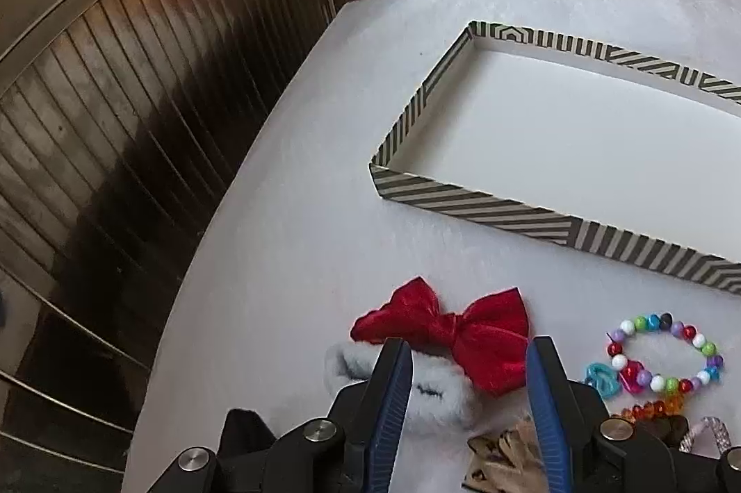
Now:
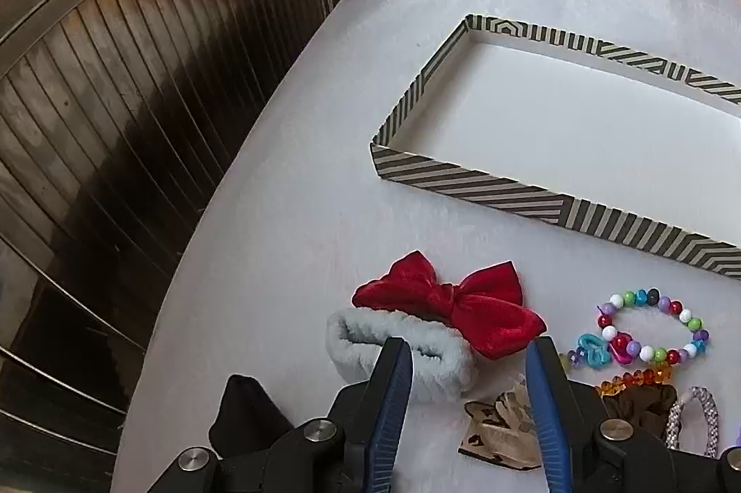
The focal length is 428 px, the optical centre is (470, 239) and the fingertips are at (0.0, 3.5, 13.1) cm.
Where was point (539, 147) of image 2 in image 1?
[546, 162]
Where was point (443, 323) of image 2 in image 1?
[445, 357]
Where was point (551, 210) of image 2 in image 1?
[559, 231]
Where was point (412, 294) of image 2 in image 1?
[413, 325]
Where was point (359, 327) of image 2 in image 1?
[358, 363]
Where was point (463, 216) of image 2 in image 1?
[467, 238]
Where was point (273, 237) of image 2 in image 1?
[272, 263]
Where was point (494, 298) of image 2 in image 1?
[499, 328]
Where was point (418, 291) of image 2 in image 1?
[419, 321]
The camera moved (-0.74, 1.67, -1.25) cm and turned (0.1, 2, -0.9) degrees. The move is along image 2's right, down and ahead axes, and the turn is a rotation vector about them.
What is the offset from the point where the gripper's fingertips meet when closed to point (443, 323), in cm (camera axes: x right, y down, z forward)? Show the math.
Match in image 1: (445, 357)
Lens distortion: small
Without the rotation = (445, 357) rotated by (-0.1, -2, 0.9) degrees = (428, 358)
Parallax in y = 358 - 323 = 35 px
Pixels from centre = 358 - 239 = 119 px
Depth = (focal length * move down - pixels from centre * move ahead) / parallax = (428 * 1.67 - 119 * (-1.25)) / 35 = (714.76 - (-148.75)) / 35 = 863.51 / 35 = 24.7 cm
Right of the camera = (x - centre x) * depth / focal length = (443 - 470) * 24.7 / 428 = -1.6 cm
Down from the camera = (y - centre y) * depth / focal length = (323 - 239) * 24.7 / 428 = 4.8 cm
From the fingertips = (right, down, depth) - fingertips = (-1.6, 4.8, 24.7) - (0.0, 3.5, 13.1) = (-1.6, 1.3, 11.6) cm
If I closed now, would that point be between the fingertips? no
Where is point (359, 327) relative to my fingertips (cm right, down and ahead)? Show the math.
Match in image 1: (358, 363)
Lens distortion: too large to triangulate
Depth ≈ 22.2 cm
Right of the camera ≈ -6.0 cm
Down from the camera ≈ 4.7 cm
From the fingertips = (right, down, depth) - fingertips = (-6.0, 4.7, 22.2) - (0.0, 3.5, 13.1) = (-6.0, 1.2, 9.1) cm
If I closed now, would that point be between the fingertips? no
